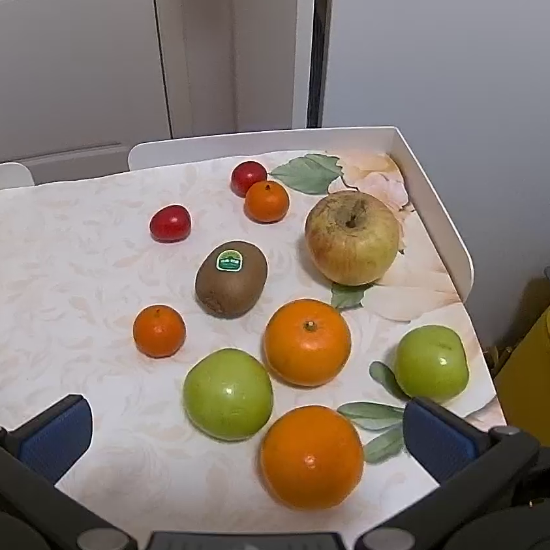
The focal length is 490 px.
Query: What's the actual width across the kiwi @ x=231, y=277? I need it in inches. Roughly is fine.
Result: 2 in
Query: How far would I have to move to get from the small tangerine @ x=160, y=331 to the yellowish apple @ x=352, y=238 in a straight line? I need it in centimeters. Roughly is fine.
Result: 15 cm
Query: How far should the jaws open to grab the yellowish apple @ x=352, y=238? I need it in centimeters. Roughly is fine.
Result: 7 cm
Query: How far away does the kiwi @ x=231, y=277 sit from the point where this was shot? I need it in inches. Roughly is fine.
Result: 14 in
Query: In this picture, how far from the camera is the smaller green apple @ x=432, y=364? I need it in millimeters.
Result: 290 mm
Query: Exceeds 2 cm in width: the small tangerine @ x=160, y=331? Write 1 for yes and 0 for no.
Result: 1
